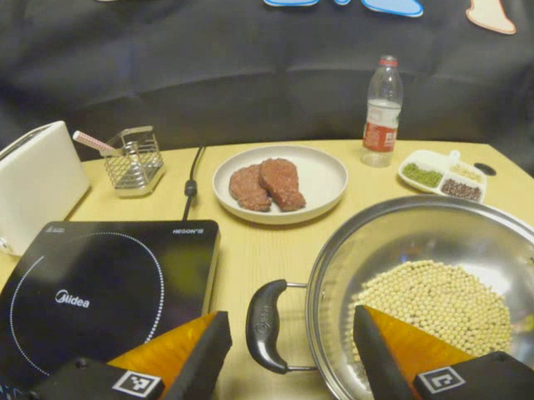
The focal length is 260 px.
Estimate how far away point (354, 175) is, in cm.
43.3
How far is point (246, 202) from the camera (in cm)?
35.5
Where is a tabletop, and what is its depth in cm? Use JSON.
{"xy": [269, 263], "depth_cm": 28.8}
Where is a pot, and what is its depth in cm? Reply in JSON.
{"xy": [485, 246], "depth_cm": 23.1}
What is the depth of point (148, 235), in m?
0.249
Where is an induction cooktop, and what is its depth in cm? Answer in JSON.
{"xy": [103, 292], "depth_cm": 18.2}
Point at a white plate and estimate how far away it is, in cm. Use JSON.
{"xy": [319, 184], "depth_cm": 39.9}
